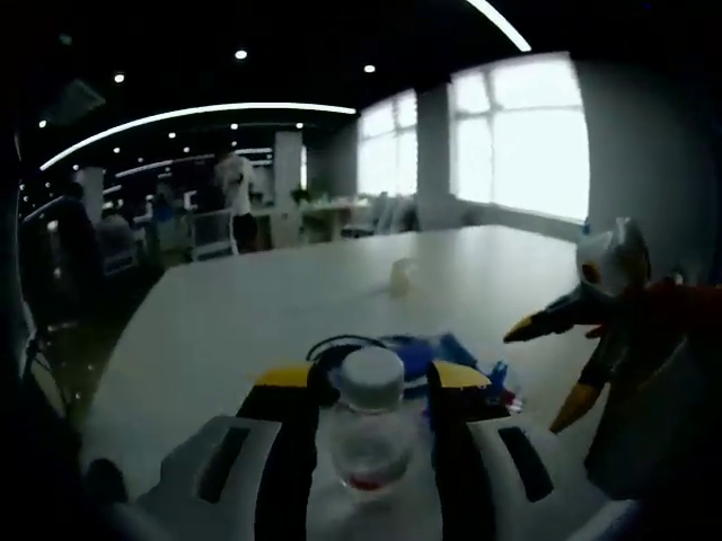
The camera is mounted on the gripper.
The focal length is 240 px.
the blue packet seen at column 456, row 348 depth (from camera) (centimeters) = 34.5
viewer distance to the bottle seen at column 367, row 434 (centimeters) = 10.6
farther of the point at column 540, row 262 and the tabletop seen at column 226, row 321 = point at column 540, row 262
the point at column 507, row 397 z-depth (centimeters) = 24.9
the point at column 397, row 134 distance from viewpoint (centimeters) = 350.8
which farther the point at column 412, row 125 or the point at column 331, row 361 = point at column 412, row 125
